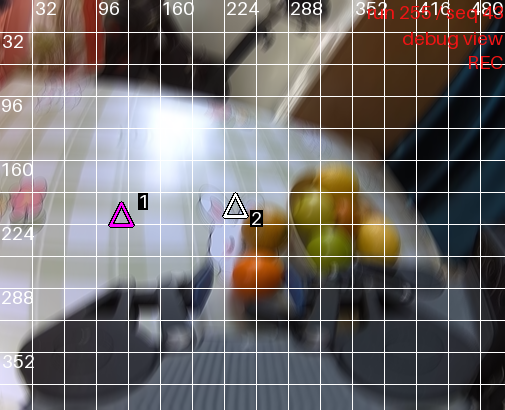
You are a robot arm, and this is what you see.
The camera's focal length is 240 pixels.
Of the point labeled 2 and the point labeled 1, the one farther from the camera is the point labeled 2.
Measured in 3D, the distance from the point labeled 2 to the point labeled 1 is eleven centimetres.
